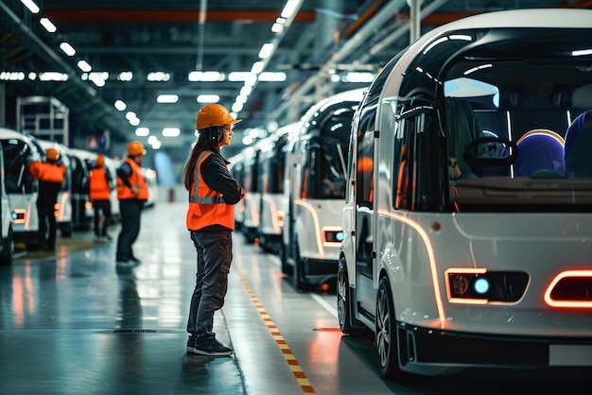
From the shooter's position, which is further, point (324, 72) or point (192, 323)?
point (324, 72)

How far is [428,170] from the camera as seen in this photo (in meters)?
7.96

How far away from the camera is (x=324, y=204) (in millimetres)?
16453

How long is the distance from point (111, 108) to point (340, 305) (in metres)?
53.5

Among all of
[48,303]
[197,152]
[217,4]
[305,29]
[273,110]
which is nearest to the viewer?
[197,152]

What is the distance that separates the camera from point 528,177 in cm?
801

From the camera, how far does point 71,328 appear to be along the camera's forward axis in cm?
1216

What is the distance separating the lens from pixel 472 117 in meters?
8.21

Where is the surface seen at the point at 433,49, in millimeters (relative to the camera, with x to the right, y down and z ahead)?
(923, -993, 8234)

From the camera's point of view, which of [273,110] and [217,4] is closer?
[217,4]

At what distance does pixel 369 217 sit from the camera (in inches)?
386

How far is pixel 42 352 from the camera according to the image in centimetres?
1033

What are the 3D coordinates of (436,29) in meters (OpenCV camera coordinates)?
(0.96, -1.15, 8.41)

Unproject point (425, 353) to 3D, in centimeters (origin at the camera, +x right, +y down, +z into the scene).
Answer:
(83, 100, 786)

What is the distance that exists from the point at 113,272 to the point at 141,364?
10801 mm

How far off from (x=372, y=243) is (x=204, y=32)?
32521mm

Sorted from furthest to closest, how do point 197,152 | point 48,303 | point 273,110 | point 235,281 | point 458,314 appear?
point 273,110, point 235,281, point 48,303, point 197,152, point 458,314

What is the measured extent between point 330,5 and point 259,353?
76.6 ft

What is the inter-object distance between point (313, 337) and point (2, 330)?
308cm

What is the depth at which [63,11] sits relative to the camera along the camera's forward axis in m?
32.8

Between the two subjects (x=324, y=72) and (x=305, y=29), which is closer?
(x=324, y=72)

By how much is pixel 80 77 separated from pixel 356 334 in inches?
1324

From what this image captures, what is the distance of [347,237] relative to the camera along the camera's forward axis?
1130cm
